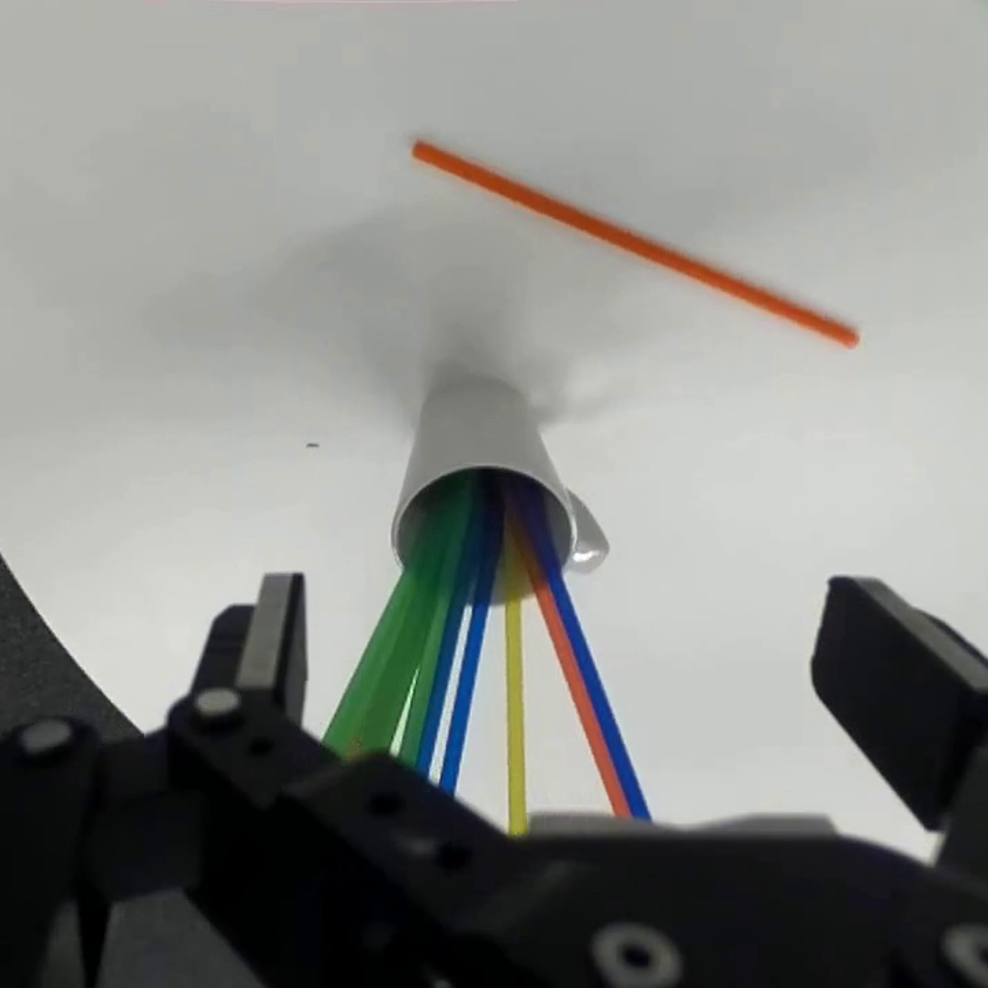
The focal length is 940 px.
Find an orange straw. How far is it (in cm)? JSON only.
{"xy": [424, 153], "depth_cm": 44.5}
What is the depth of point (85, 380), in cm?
52.7
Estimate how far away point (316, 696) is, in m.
0.67
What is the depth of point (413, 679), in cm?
41.1
